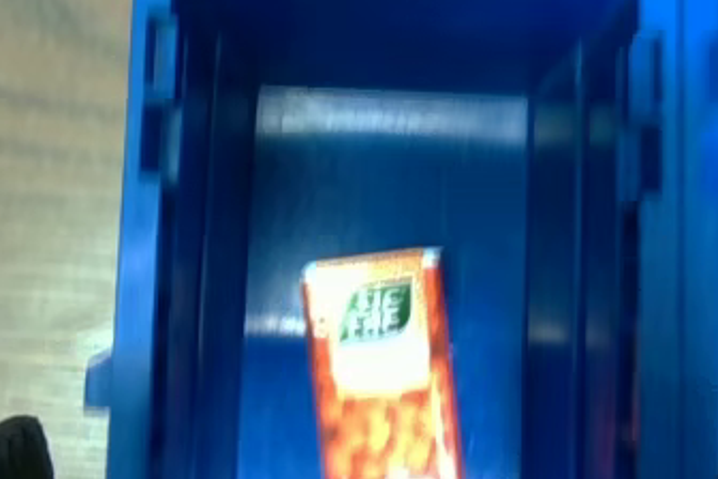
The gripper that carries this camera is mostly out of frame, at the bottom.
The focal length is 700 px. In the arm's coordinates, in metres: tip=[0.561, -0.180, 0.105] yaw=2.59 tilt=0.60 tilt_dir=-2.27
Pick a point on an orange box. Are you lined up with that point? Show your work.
Orange box: at (383, 375)
Going straight down, the gripper lands at: (359, 394)
Gap right in the picture ≈ 0.006 m
Gap up in the picture ≈ 0.005 m
Picture right, in the arm's axes = (cos(yaw), sin(yaw)) = (cos(2.59), sin(2.59)) = (-0.852, 0.524)
Picture up, in the arm's axes = (-sin(yaw), cos(yaw)) = (-0.524, -0.852)
Move = gap right × picture right + gap up × picture up = 0.006 × (-0.852, 0.524) + 0.005 × (-0.524, -0.852) = (-0.008, -0.001) m
Goal = tip + move = (0.561, -0.180) + (-0.008, -0.001) = (0.553, -0.181) m
Length of the move = √((-0.008)² + (-0.001)²) = 0.008 m
Lined up (within 0.02 m)? 0.008 < 0.02, so yes
